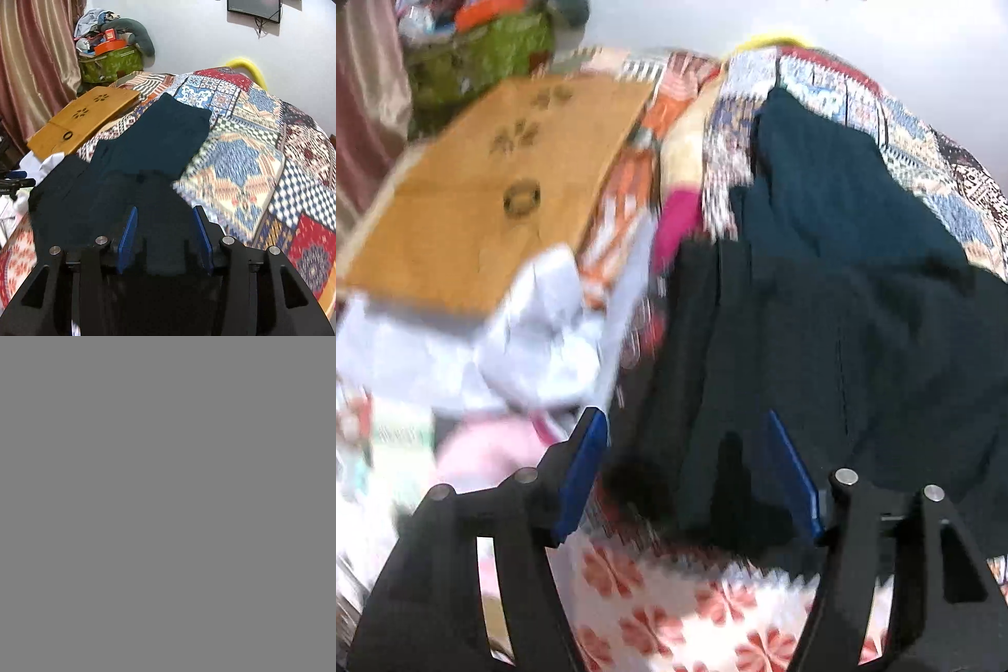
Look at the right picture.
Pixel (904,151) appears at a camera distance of 389 millimeters.
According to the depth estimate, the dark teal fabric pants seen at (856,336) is 181 millimeters from the camera.
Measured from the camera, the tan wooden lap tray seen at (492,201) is 290 millimeters away.
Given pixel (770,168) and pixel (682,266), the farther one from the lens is pixel (770,168).
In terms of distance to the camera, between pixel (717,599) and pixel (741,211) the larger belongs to pixel (741,211).
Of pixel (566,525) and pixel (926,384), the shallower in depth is pixel (566,525).
